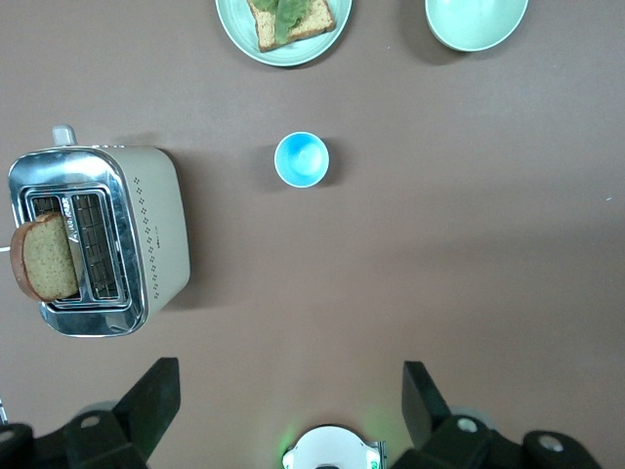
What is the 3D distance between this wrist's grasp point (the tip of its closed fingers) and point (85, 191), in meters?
0.42

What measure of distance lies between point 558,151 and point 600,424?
0.51 metres

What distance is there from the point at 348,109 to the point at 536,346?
526 millimetres

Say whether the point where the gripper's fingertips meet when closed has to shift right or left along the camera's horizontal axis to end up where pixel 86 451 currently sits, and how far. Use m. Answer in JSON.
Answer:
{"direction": "left", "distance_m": 0.045}

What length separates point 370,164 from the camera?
60.9 centimetres

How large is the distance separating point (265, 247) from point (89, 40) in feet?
1.40

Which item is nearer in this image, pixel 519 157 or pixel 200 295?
pixel 519 157

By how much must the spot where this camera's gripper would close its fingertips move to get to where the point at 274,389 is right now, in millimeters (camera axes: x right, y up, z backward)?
(-67, -222, -549)

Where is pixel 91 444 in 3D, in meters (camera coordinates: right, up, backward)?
(-0.057, -0.052, -0.095)

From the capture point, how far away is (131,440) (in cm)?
11.4

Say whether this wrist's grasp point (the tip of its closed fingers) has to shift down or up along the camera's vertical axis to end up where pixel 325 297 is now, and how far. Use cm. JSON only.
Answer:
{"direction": "down", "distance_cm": 4.1}

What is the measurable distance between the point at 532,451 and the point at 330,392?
66.0 cm

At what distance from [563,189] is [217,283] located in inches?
23.53

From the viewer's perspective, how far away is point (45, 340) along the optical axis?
712 millimetres

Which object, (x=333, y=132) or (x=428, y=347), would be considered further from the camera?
(x=428, y=347)

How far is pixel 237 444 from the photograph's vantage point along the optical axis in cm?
74.6

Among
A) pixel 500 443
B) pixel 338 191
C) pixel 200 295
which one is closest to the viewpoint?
pixel 500 443

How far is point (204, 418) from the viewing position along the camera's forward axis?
736mm

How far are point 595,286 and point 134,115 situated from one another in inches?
32.21

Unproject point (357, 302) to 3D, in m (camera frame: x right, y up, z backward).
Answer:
(0.074, -0.111, -0.664)

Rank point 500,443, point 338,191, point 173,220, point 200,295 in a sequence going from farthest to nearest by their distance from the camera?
point 200,295 → point 338,191 → point 173,220 → point 500,443

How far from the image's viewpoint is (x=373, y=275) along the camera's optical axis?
2.136 ft

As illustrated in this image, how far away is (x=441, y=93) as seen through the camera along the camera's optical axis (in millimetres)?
579

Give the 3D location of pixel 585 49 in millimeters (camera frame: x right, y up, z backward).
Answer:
(398, 280, -555)

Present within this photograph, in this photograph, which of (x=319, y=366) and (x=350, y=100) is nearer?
(x=350, y=100)

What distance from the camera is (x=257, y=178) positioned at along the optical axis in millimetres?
623

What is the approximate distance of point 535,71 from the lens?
0.56 m
